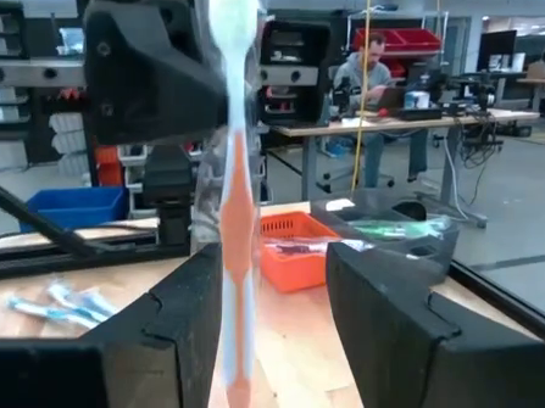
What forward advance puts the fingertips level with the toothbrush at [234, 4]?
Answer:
Around 3.4 cm forward.
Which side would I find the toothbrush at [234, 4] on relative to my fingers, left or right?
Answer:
It's left for the toothbrush at [234, 4].
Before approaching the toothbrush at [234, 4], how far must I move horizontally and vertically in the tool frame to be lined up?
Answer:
Move 1.1 cm left and 6.7 cm up.
